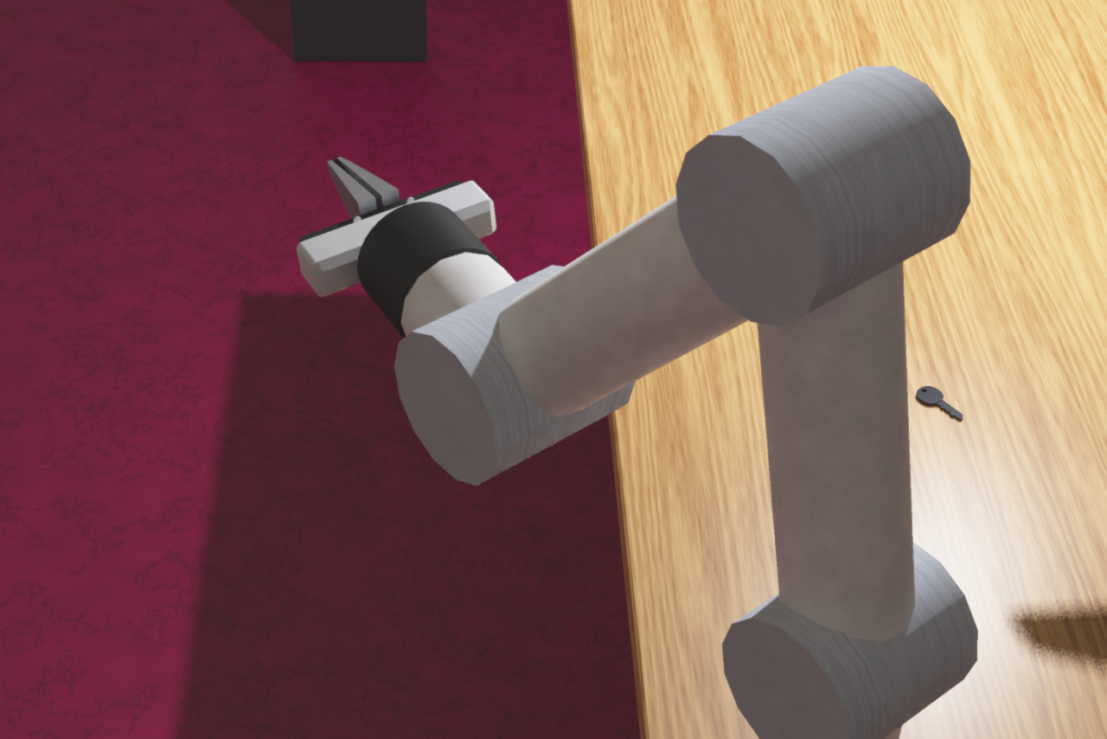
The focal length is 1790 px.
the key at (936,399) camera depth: 1.3 m
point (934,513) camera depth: 1.2 m
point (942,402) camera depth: 1.3 m
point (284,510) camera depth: 2.2 m
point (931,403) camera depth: 1.3 m
